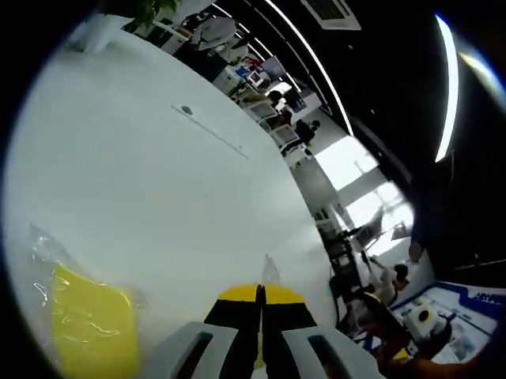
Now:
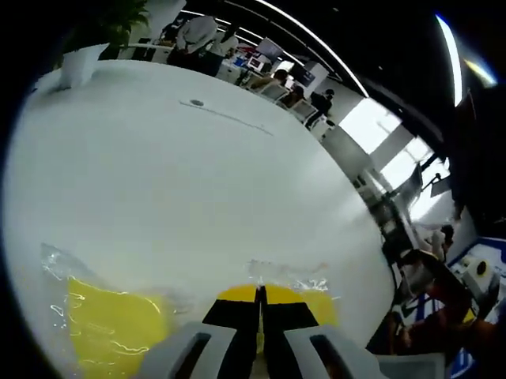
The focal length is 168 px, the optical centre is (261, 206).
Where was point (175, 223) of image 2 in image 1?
[146, 229]
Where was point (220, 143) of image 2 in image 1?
[198, 158]
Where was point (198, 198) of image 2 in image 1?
[169, 210]
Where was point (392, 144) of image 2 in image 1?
[363, 184]
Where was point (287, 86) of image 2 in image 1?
[277, 108]
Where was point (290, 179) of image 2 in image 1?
[253, 205]
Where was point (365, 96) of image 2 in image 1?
[349, 134]
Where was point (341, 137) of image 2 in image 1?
[313, 168]
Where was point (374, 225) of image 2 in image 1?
[326, 258]
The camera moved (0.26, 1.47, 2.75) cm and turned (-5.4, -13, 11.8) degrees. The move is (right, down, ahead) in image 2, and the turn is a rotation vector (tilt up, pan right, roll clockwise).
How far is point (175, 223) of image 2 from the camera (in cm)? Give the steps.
In image 1: (146, 229)
Lens distortion: too large to triangulate
Estimated depth: about 15.0 cm
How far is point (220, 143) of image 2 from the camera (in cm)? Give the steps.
In image 1: (198, 158)
Lens distortion: too large to triangulate
Estimated depth: about 28.5 cm
